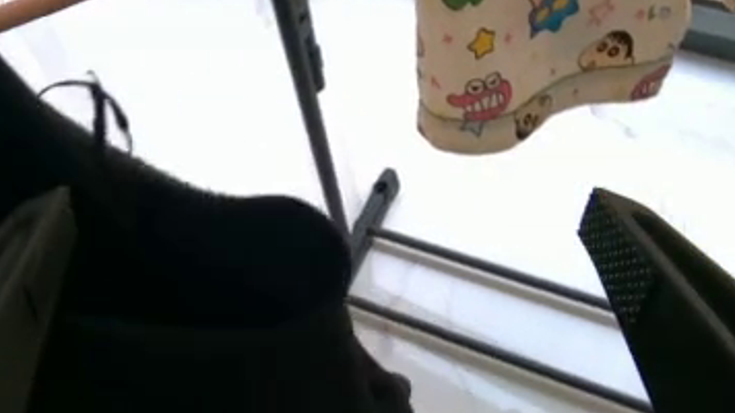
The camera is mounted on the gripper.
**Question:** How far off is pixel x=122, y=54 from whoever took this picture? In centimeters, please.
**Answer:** 163.4 centimeters

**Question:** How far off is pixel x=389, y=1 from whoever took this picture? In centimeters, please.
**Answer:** 162.8 centimeters

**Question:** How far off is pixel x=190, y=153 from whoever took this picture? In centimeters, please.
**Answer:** 143.8 centimeters

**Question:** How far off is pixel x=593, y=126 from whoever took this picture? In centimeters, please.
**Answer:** 137.4 centimeters

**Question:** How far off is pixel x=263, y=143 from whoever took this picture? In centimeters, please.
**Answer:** 142.7 centimeters

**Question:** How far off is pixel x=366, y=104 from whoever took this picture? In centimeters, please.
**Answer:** 147.0 centimeters

